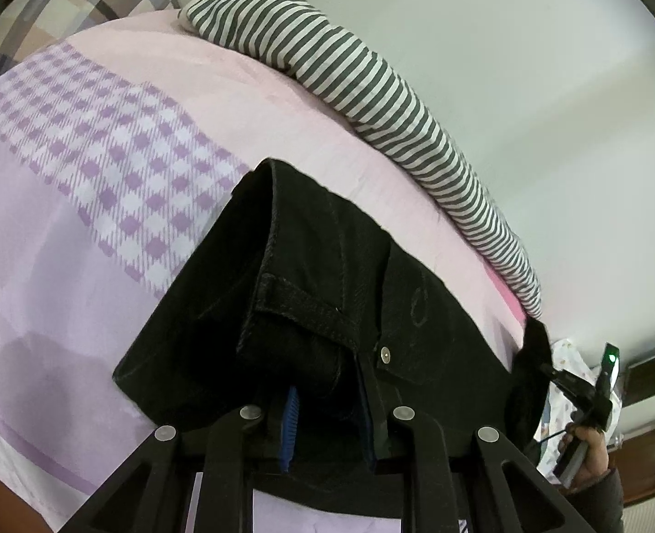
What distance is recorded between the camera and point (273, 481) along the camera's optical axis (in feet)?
0.401

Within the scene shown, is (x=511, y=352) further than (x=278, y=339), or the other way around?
(x=511, y=352)

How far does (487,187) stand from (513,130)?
0.152m

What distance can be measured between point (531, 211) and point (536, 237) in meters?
0.085

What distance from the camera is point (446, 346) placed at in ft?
0.720

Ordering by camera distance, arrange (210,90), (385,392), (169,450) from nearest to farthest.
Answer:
(169,450)
(385,392)
(210,90)

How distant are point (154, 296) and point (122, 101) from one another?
18.1 cm

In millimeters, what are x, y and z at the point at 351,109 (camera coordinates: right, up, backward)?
(32, 211, -334)

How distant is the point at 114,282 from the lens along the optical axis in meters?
0.131

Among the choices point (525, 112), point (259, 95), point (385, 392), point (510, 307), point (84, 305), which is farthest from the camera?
point (510, 307)

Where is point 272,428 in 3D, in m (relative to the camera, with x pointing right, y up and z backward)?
(-0.015, -0.045, -0.067)

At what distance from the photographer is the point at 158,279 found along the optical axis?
150 millimetres

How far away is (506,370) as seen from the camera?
0.334 m

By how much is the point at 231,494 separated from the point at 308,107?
0.385 meters

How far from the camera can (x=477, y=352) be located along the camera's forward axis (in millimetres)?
265

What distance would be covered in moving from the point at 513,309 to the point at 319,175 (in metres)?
0.563

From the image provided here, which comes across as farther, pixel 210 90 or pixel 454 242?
pixel 454 242

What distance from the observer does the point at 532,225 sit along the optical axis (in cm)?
56.4

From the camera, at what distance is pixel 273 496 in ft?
0.409

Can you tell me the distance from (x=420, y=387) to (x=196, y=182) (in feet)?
0.750

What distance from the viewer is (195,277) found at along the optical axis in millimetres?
146

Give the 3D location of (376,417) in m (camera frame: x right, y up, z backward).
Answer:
(0.014, -0.042, -0.070)

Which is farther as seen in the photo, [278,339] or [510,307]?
[510,307]
